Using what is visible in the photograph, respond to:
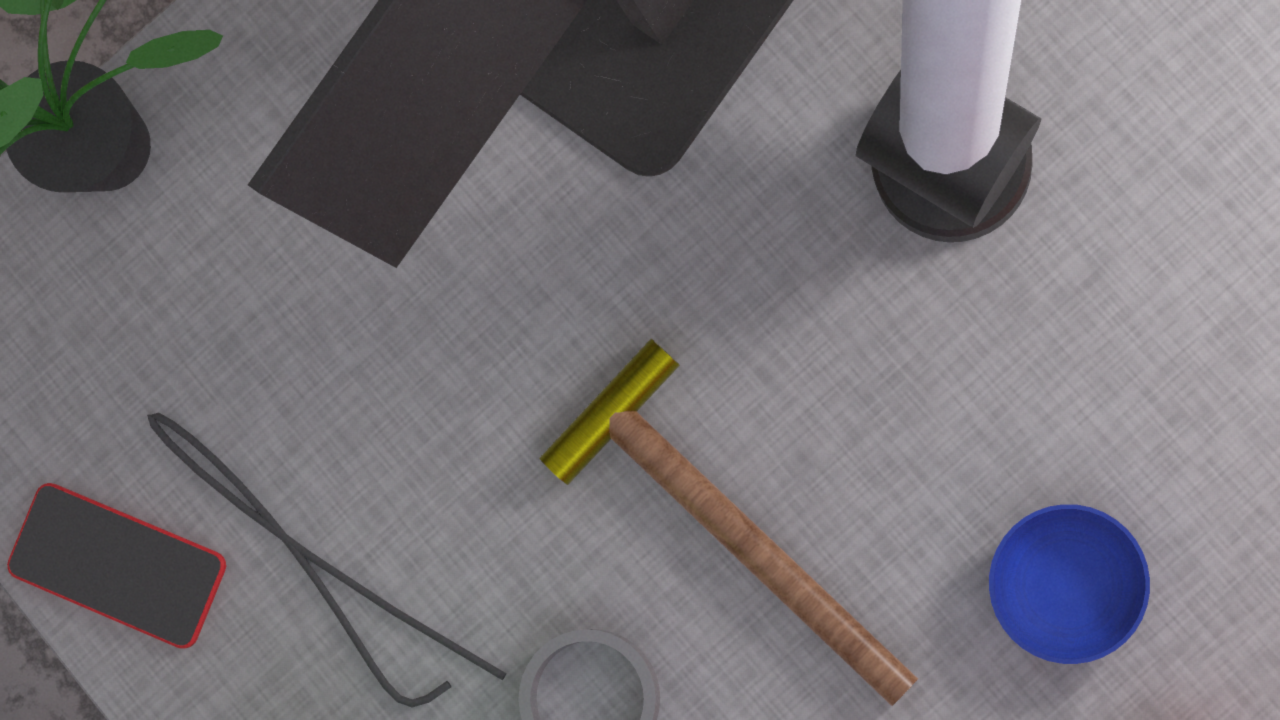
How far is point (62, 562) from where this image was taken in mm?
1845

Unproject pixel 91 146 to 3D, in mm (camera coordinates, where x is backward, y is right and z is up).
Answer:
(-1793, -367, 143)

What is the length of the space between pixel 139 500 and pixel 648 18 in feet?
1.595

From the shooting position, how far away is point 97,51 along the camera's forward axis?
2.641 metres

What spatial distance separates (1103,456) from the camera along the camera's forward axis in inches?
69.30

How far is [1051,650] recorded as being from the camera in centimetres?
173.4

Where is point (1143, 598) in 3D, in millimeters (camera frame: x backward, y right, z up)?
(-1717, 322, -153)

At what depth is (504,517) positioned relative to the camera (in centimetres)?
181.3

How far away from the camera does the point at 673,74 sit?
1.814 m

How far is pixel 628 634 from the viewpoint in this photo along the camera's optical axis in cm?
179.4

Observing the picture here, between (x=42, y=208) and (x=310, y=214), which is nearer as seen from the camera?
(x=310, y=214)

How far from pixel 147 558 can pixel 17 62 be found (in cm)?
96.3

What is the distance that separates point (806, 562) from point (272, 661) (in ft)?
1.216

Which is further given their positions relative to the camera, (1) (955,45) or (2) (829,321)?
(2) (829,321)

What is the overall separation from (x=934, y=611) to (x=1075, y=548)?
0.101 metres

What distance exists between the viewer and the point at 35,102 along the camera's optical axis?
1661 millimetres

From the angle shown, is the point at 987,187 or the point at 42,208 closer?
the point at 987,187
